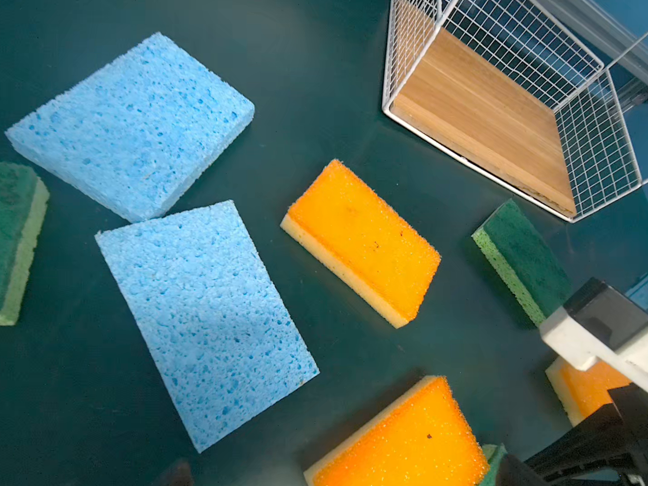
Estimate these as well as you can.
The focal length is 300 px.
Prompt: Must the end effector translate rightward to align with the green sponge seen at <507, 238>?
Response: yes

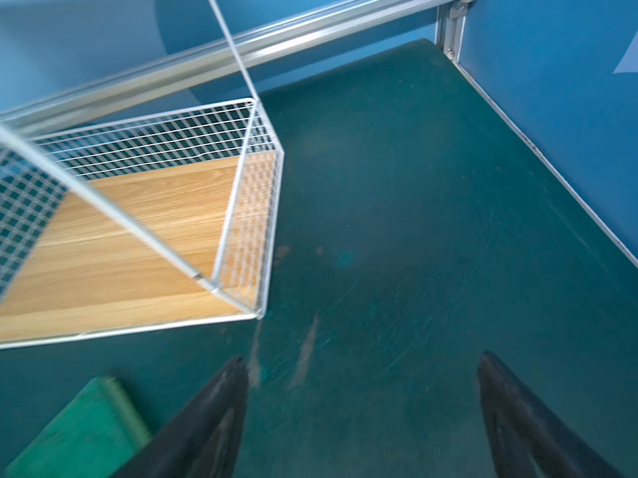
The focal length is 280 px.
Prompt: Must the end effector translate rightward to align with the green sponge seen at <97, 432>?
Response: no

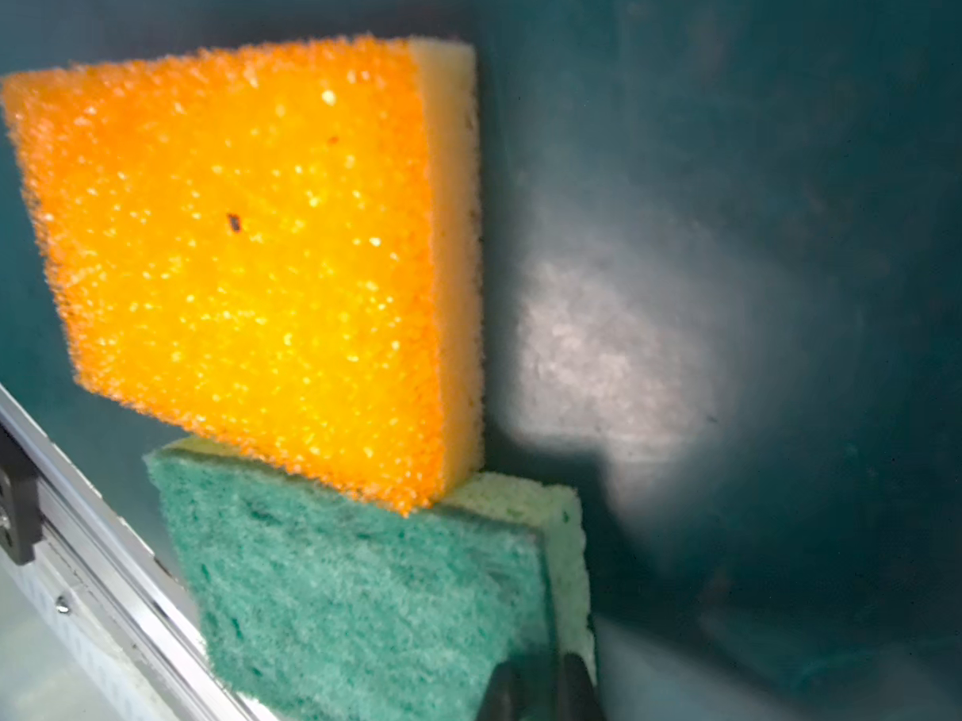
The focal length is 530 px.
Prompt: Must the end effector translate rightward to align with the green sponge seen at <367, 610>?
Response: no

